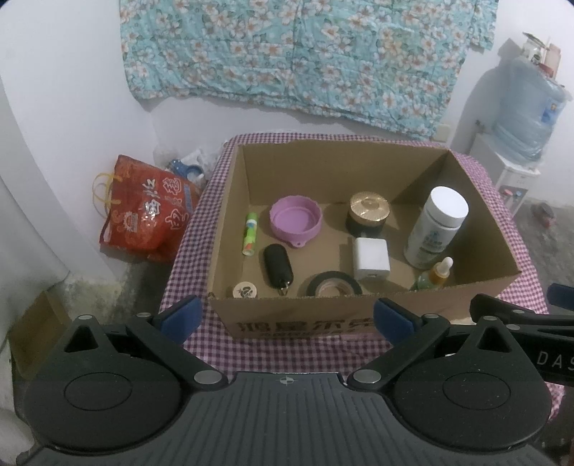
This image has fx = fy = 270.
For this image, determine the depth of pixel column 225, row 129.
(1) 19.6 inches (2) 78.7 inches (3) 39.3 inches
3
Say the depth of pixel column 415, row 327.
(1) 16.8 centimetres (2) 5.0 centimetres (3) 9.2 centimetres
3
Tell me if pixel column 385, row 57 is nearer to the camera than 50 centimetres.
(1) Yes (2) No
2
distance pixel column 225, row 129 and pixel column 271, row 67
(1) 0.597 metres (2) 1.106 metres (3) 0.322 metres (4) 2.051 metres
3
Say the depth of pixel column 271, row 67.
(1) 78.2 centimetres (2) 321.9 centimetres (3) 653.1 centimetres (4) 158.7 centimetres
1
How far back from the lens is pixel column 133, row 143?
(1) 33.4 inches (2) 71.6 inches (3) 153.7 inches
1
